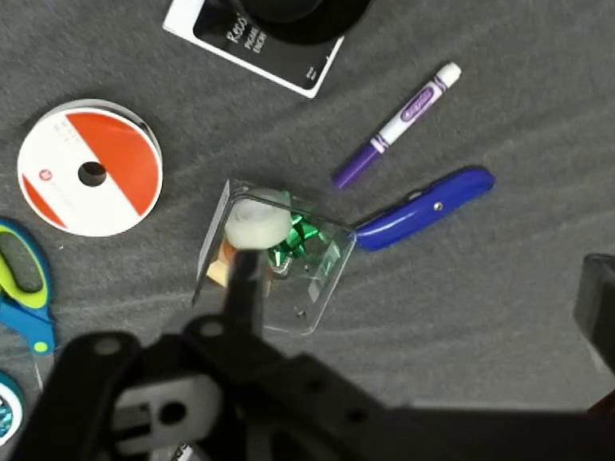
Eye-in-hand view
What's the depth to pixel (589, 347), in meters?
0.666
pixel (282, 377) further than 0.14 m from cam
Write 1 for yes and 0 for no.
0
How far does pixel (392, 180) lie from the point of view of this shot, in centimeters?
51.8
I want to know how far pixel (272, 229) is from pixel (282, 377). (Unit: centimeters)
34.7
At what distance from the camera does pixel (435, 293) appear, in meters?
0.582
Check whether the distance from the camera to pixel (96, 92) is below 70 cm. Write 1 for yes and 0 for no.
1
